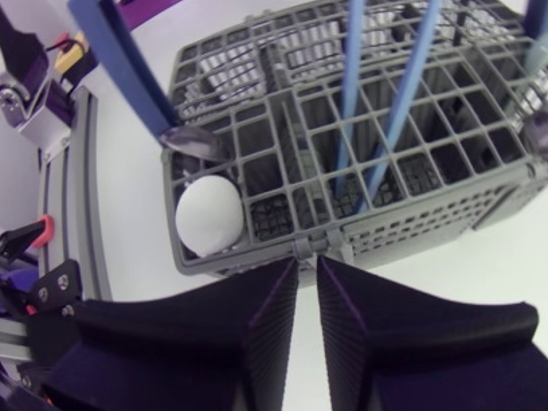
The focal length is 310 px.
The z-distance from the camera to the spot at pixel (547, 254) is 16.7 cm.
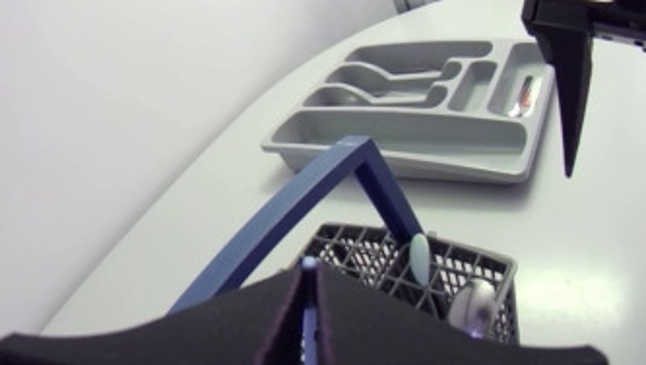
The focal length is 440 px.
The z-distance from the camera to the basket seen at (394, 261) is 26.2 cm.
